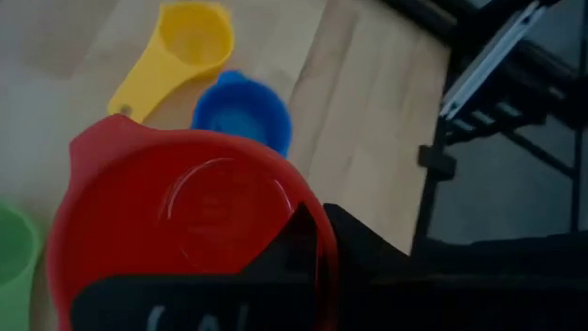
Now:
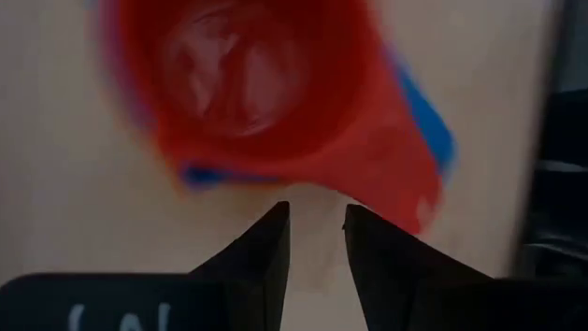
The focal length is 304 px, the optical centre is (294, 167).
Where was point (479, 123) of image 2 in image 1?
hidden
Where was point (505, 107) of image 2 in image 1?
hidden
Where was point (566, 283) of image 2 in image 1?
on the gripper
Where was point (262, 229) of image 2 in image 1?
on the gripper
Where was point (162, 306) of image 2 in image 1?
on the gripper
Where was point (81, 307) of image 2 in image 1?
on the gripper
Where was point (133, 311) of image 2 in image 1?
on the gripper
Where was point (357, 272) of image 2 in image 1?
on the gripper
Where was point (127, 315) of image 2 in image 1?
on the gripper
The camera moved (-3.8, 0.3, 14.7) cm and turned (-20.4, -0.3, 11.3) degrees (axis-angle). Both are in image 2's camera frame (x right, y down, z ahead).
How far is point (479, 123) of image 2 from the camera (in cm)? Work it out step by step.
Same point in image 1: hidden, so can't triangulate
Depth ≈ 19.4 cm
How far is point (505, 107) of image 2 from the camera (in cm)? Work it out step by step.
Same point in image 1: hidden, so can't triangulate
Depth ≈ 20.1 cm
